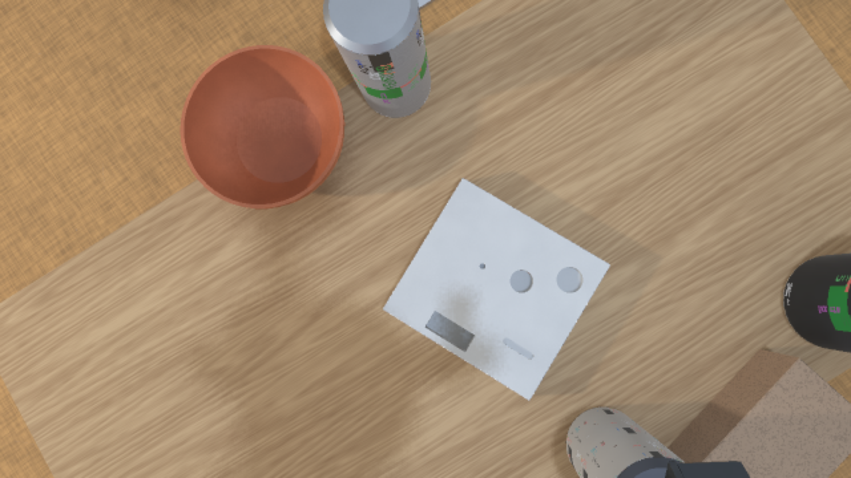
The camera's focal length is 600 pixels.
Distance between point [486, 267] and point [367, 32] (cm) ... 18.3
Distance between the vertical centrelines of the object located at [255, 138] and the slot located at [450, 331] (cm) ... 19.4
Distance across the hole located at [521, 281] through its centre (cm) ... 1.6
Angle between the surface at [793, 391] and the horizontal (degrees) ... 0
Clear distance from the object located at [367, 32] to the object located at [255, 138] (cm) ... 1.5
